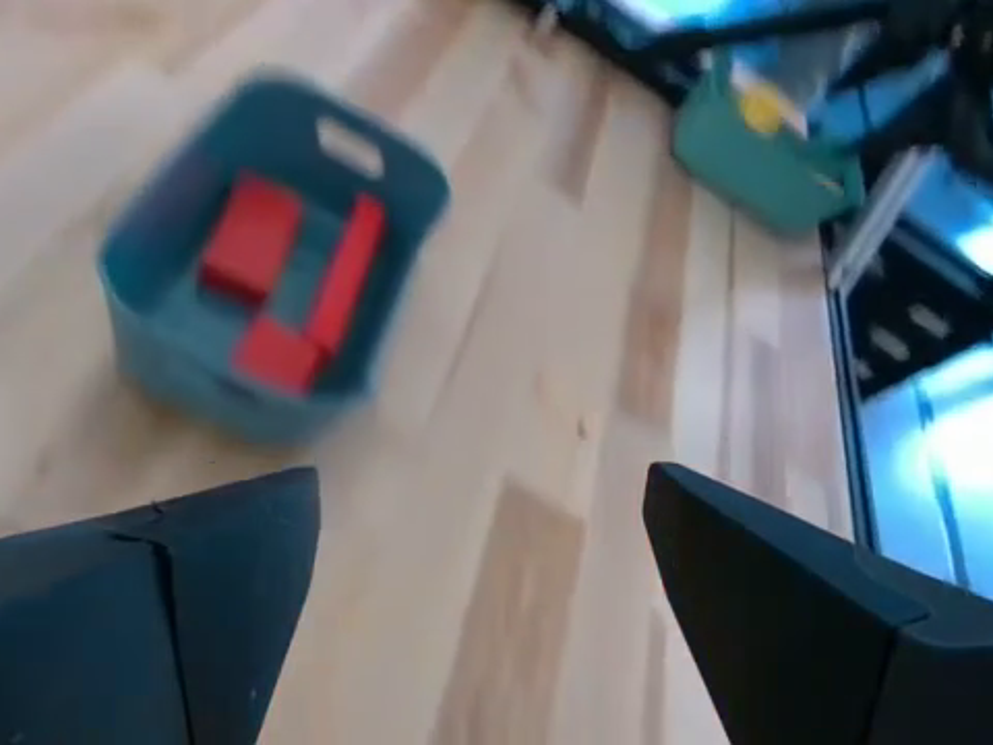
Operator: What's the depth to the red bar at (278, 354)? Reply in plain English.
Robot: Approximately 25.9 centimetres.
Operator: Looking at the block at (251, 245), how wide is it? Reply in plain English.
Robot: 3.3 centimetres or so.
Operator: Give the depth of the block at (251, 245) relative to the camera. Reply in plain English.
Robot: It's about 29.7 centimetres away.
